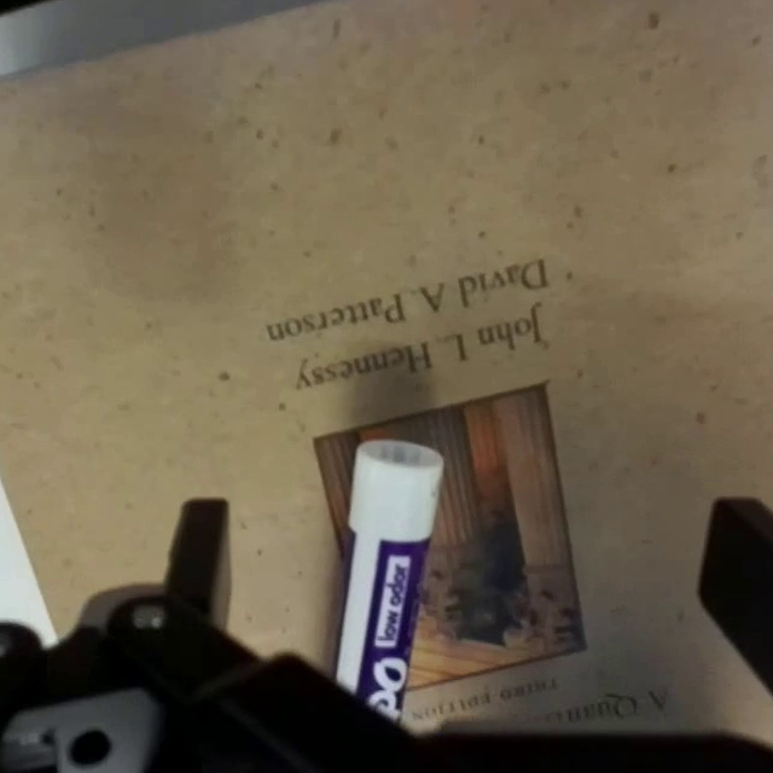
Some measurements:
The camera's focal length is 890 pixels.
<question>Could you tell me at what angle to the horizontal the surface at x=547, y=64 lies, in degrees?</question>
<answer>Approximately 1 deg.</answer>
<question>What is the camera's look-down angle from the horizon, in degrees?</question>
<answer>Approximately 74 deg.</answer>
